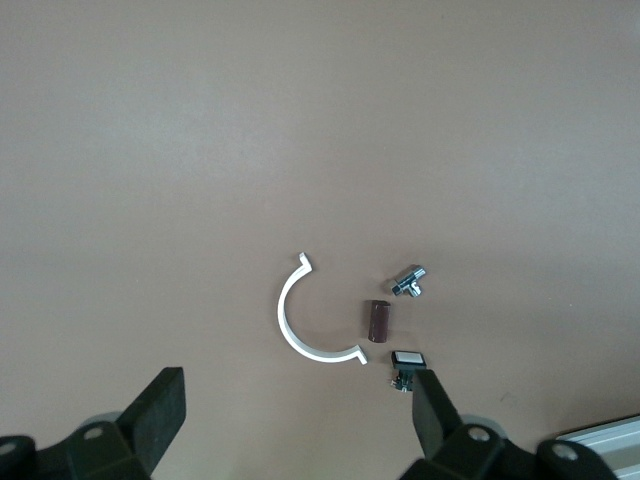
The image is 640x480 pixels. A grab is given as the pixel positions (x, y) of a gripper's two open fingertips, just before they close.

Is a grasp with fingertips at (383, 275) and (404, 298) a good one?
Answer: Yes

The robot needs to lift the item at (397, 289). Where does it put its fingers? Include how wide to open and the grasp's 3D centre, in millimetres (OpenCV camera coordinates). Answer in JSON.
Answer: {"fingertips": [[400, 268], [418, 298]], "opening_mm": 57, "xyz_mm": [136, 62, 610]}

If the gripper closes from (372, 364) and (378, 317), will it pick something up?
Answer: No

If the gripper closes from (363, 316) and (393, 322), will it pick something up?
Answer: Yes

